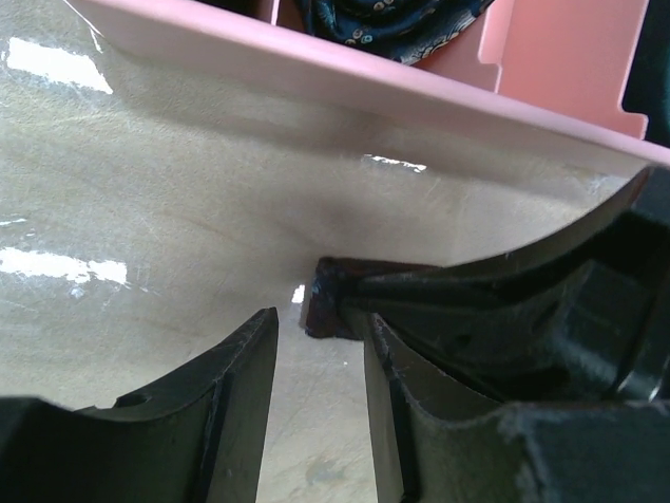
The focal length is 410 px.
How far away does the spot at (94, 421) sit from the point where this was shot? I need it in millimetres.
40 millimetres
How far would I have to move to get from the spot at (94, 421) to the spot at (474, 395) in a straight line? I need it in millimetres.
62 millimetres
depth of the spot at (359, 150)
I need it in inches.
7.1 inches
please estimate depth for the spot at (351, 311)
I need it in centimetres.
17.0 centimetres
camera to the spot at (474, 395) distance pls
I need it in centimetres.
7.6 centimetres
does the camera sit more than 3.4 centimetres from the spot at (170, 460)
yes
